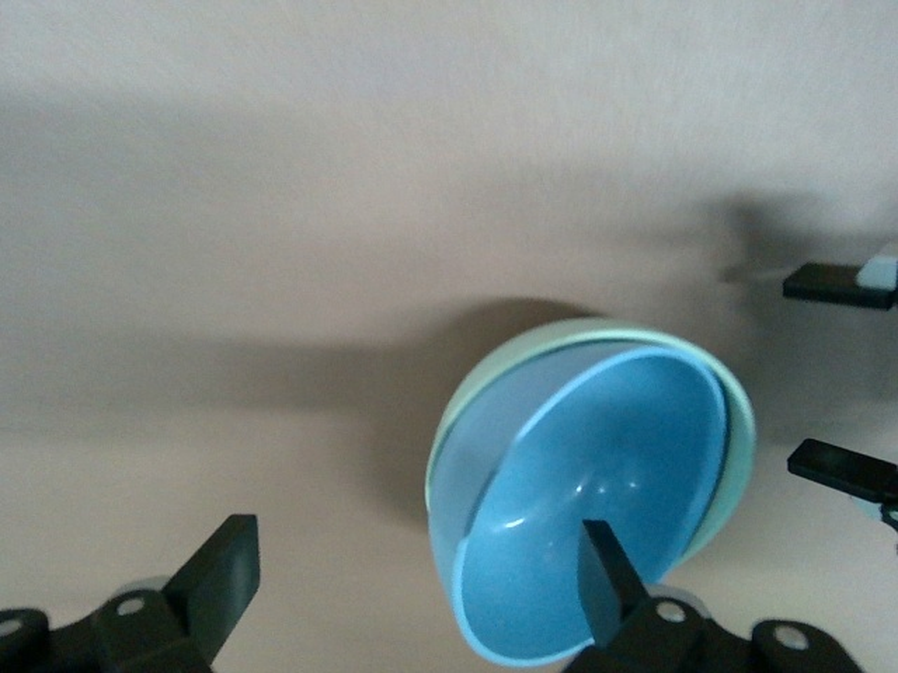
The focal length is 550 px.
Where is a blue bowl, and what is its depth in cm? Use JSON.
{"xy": [606, 431], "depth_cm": 25.1}
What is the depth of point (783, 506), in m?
0.305
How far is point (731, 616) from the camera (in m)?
0.342
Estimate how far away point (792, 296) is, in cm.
23.2
